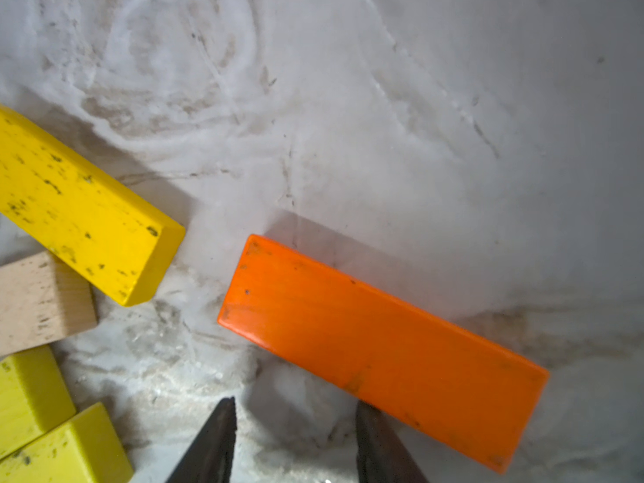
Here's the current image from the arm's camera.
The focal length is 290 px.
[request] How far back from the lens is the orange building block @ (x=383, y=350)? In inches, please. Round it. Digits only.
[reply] 3
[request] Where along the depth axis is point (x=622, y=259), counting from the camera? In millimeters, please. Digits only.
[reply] 94
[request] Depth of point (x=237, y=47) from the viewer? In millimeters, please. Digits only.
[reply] 104
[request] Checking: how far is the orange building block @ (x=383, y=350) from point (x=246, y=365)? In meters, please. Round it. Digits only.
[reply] 0.05
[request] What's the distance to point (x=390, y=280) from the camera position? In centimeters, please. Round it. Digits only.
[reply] 10
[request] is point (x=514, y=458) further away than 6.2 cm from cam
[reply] Yes.
